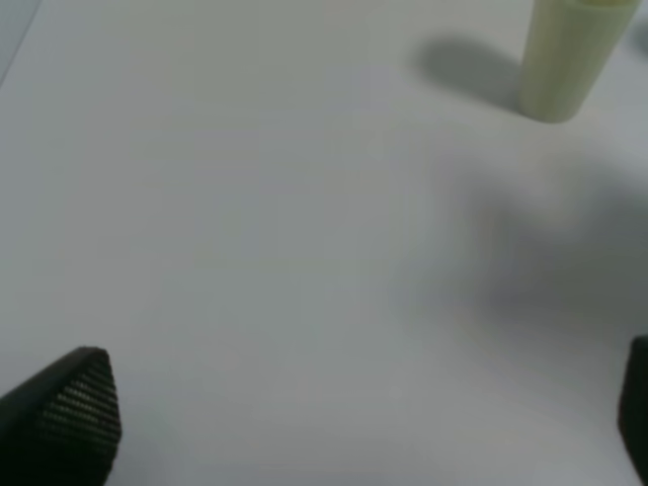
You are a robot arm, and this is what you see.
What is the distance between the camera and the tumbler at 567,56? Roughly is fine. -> about 0.40 m
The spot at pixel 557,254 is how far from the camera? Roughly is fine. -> about 0.39 m
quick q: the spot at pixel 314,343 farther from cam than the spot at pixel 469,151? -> no
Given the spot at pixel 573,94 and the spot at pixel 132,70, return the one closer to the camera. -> the spot at pixel 573,94
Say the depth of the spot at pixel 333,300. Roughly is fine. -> about 0.37 m
